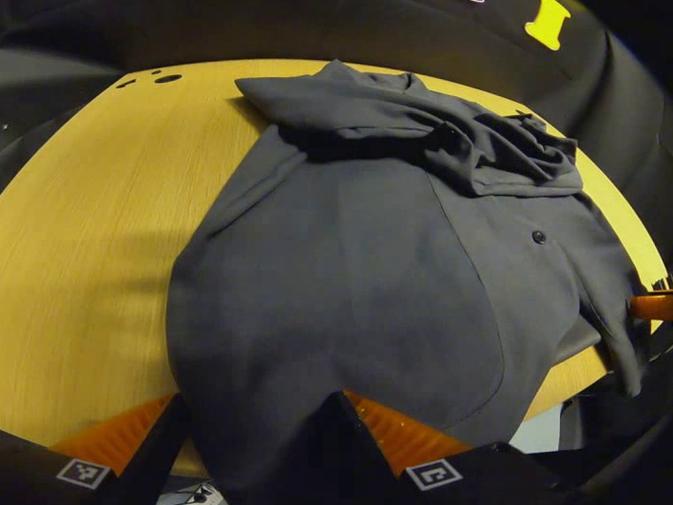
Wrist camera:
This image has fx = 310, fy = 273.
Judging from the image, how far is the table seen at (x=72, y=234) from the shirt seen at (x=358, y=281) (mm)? about 224 millimeters
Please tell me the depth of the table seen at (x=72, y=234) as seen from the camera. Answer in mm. about 175 millimeters
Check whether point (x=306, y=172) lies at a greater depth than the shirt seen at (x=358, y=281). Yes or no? yes
